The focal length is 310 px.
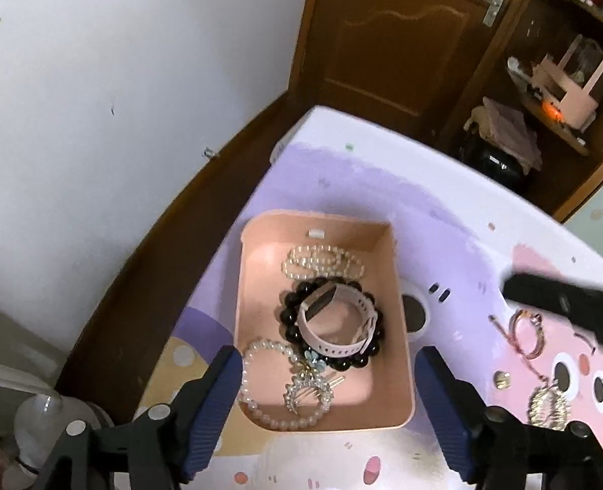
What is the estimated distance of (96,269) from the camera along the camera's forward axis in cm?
75.3

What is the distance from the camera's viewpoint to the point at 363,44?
1257mm

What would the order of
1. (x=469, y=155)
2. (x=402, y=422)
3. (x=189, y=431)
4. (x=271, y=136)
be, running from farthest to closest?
1. (x=271, y=136)
2. (x=469, y=155)
3. (x=402, y=422)
4. (x=189, y=431)

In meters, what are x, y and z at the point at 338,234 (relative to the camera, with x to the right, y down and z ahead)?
(0.034, -0.010, 0.288)

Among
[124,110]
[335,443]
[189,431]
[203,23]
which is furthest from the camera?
[203,23]

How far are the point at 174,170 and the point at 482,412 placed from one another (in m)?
1.07

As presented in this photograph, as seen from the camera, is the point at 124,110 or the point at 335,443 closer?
the point at 335,443

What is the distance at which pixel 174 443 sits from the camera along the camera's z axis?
2.58 inches

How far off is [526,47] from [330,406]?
4.996 ft

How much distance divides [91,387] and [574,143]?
1.68m

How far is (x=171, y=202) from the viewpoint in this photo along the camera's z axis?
1.04 metres

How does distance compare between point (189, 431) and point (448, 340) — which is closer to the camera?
point (189, 431)

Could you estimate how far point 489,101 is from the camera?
111.4cm

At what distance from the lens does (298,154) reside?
1.263 ft

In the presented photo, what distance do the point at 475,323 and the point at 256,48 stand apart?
47.45 inches

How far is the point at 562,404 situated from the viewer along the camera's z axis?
239 mm

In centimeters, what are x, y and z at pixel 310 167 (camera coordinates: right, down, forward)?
(1.0, -9.6, 37.5)

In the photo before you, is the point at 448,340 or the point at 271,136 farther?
the point at 271,136

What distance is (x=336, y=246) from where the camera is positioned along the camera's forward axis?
0.30 m

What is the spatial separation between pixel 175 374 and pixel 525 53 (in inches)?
62.46

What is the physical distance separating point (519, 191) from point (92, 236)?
1.52 meters

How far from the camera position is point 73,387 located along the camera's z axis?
692 mm

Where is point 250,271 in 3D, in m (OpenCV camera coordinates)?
(-0.046, 0.024, 0.280)
